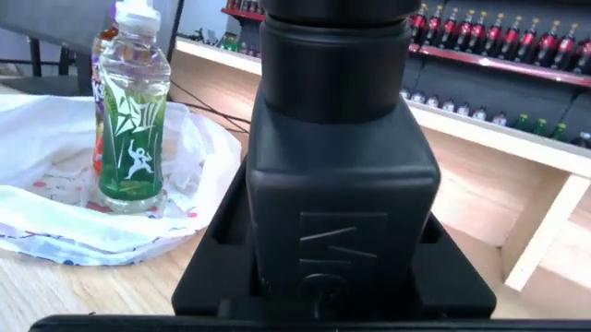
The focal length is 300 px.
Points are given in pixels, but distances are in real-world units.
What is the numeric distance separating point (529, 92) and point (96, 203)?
79.93 inches

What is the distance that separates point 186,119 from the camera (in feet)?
1.495

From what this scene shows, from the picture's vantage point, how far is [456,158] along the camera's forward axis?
490 mm

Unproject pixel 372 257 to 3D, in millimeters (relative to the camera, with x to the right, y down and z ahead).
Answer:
(17, 20, 67)

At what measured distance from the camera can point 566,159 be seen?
0.342m

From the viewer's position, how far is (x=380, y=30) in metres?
0.058

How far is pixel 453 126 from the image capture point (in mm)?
402

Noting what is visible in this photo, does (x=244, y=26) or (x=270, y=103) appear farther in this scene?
(x=244, y=26)

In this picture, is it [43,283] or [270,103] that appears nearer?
[270,103]

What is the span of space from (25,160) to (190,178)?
21.0cm

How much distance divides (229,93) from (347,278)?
2.260 feet

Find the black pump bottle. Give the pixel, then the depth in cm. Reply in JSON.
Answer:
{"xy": [337, 175], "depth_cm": 5.6}

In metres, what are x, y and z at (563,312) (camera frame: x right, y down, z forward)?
(0.322, 0.174, 0.365)

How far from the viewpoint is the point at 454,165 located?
494mm

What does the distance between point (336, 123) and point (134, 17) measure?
1.028ft

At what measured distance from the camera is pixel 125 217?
0.279m

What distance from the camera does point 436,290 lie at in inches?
2.73

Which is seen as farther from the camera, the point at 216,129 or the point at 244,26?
the point at 244,26
